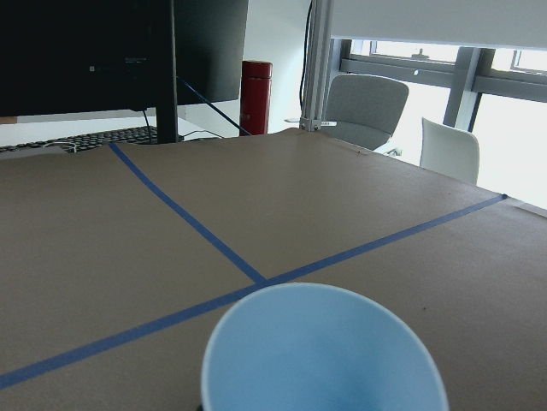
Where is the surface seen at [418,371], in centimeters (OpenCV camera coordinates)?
(5.7, 6.6, 15.5)

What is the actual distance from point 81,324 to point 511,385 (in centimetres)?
26.3

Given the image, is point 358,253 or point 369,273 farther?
point 358,253

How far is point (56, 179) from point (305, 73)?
0.49m

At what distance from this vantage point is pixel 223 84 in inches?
34.64

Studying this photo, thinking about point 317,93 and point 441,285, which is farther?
point 317,93

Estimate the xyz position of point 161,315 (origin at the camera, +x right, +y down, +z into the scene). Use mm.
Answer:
(-75, 74, 263)

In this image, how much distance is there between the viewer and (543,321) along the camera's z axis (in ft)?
0.94

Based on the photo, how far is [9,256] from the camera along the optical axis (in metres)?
0.32

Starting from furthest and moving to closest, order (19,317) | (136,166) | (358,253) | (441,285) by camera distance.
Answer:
1. (136,166)
2. (358,253)
3. (441,285)
4. (19,317)

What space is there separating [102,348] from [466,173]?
133.8 cm

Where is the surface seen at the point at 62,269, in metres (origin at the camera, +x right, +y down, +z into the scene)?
(-0.163, 0.050, 0.304)

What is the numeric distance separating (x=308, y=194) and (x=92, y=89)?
16.99 inches

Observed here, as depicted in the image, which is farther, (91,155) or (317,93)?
(317,93)

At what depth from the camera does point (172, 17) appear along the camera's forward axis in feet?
2.10

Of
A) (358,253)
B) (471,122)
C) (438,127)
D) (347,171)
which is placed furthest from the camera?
(471,122)

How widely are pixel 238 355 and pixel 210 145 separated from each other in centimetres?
53.2

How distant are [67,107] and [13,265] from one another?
426 millimetres

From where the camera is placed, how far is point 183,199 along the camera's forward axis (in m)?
0.45

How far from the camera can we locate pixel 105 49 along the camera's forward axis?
658 mm

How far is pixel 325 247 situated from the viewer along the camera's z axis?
0.37 meters

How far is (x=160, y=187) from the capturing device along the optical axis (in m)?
0.48

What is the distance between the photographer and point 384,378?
0.17m
